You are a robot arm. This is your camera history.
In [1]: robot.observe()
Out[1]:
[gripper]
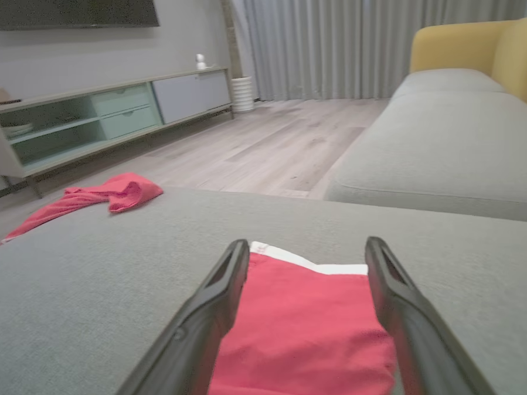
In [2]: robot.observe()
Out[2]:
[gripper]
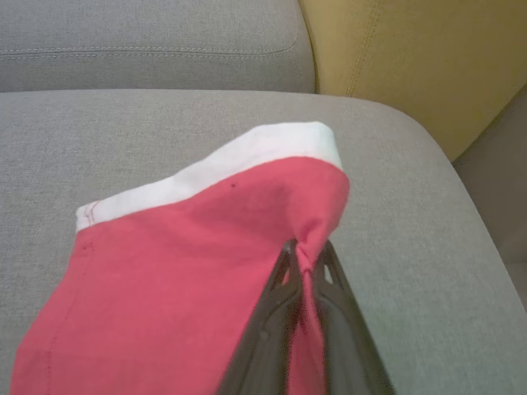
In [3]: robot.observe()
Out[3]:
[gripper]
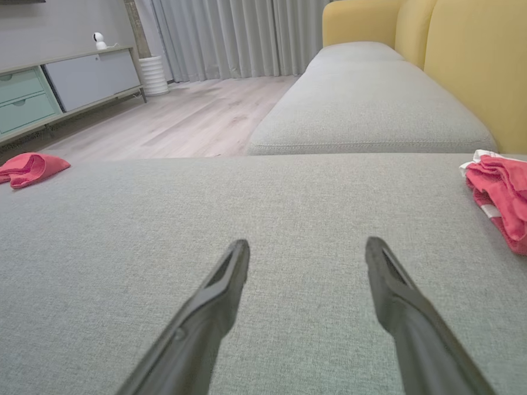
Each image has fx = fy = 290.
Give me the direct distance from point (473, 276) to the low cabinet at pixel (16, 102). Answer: Somewhere around 2492 mm.
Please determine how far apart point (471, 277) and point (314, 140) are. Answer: Roughly 461 mm.
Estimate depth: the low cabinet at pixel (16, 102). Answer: About 1954 mm from the camera.
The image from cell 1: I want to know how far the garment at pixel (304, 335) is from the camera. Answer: Roughly 174 mm from the viewpoint.
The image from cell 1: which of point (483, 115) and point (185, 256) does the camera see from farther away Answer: Probably point (483, 115).
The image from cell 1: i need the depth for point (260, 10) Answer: Depth: 3682 mm.
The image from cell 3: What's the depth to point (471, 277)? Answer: It's 197 mm away.
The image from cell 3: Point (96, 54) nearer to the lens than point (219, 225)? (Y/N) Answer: N.
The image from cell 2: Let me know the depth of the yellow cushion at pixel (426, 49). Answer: Estimated at 326 mm.
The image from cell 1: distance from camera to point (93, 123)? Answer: Its depth is about 2080 mm.
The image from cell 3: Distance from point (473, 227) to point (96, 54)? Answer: It comes to 2920 mm.
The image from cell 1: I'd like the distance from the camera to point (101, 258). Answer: About 386 mm.
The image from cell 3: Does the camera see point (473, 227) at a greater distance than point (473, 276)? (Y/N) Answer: Y.
